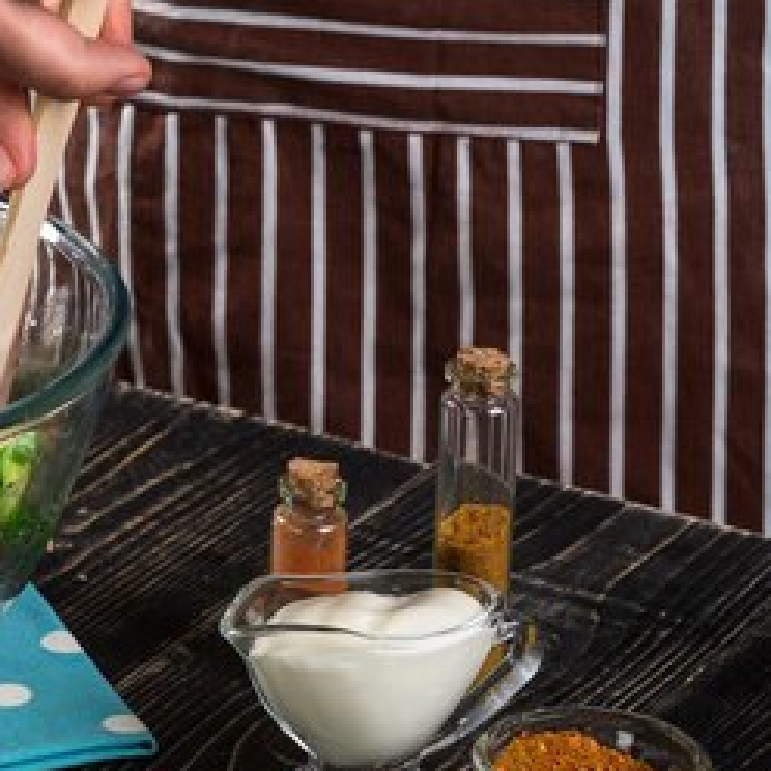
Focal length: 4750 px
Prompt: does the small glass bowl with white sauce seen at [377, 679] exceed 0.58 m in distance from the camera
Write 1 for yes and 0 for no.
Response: 1

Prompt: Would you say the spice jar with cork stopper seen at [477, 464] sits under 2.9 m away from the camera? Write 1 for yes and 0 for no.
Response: 1

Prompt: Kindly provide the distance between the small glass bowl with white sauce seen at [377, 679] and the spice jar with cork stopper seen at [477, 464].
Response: 0.15 m.

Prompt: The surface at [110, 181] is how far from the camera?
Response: 1.80 m.

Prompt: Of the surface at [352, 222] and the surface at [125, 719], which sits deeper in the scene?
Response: The surface at [352, 222].

